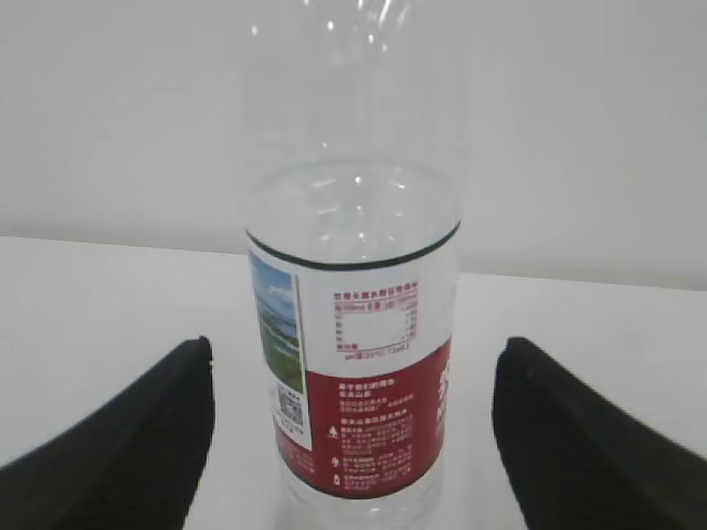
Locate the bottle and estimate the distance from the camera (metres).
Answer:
(354, 331), 0.140 metres

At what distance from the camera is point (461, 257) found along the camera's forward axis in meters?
0.359

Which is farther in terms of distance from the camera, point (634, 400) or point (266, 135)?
point (266, 135)

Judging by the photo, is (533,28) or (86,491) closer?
(86,491)

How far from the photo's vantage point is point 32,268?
0.365m

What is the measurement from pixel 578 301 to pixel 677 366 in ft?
0.199

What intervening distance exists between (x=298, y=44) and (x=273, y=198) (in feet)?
0.335

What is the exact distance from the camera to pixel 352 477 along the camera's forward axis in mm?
171

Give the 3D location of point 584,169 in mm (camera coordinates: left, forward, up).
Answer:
(-131, 313, 43)

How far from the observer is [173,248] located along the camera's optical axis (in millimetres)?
401

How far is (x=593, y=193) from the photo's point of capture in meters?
0.320

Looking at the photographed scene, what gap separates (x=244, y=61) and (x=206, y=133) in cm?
5.6

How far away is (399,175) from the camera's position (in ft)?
1.100

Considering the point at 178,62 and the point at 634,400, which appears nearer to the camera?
the point at 634,400

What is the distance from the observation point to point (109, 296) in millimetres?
337

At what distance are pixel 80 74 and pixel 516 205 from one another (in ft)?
0.926

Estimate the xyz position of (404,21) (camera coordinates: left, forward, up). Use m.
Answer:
(-0.026, 0.288, 0.118)

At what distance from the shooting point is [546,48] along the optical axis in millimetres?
282
